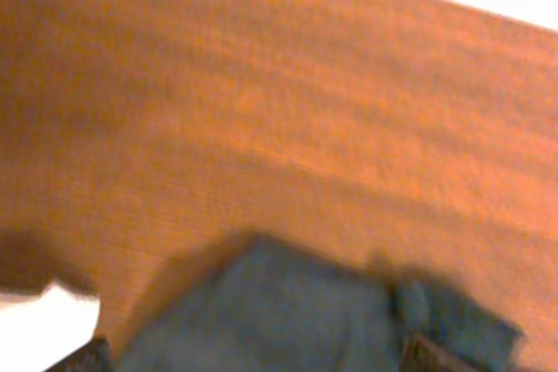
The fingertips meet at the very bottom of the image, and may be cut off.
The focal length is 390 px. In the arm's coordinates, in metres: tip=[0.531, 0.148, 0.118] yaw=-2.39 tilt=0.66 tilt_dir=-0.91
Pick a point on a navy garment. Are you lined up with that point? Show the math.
Navy garment: at (267, 356)
Spot straight below the gripper: (240, 322)
Error right in the picture ≈ 0.015 m
Error up in the picture ≈ -0.019 m
Picture right, in the arm's axes = (cos(yaw), sin(yaw)) = (cos(-2.39), sin(-2.39)) = (-0.731, -0.683)
Picture up, in the arm's axes = (-sin(yaw), cos(yaw)) = (0.683, -0.731)
Move = error right · picture right + error up · picture up = 0.015 · (-0.731, -0.683) + (-0.019) · (0.683, -0.731) = (-0.024, 0.004) m
New position = tip + move = (0.531, 0.148) + (-0.024, 0.004) = (0.507, 0.152) m
Length of the move = √((-0.024)² + 0.004²) = 0.024 m
Lined up (within 0.02 m)? 0.024 ≥ 0.02, so no
